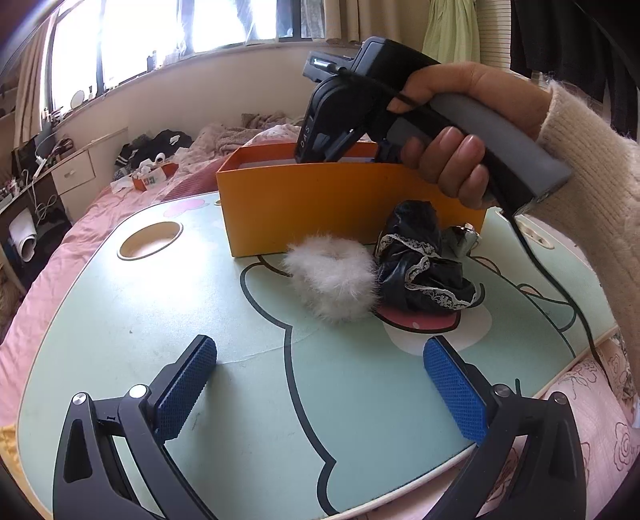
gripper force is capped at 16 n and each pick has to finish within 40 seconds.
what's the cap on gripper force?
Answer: it's capped at 16 n.
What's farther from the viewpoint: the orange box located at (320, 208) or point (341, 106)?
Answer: The orange box located at (320, 208)
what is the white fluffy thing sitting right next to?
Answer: it's next to a shiny black scrunched-up item with lacy trim.
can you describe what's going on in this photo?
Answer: someone in a cream fuzzy sleeve is holding a black and grey handheld device over a small table set up on a bed. the bed has pink bedding, and there are windows, curtains and a desk area in the background. two black gripper jaws with blue pads reach in from the bottom of the view.
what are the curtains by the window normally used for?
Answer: they're for blocking out light and giving some privacy.
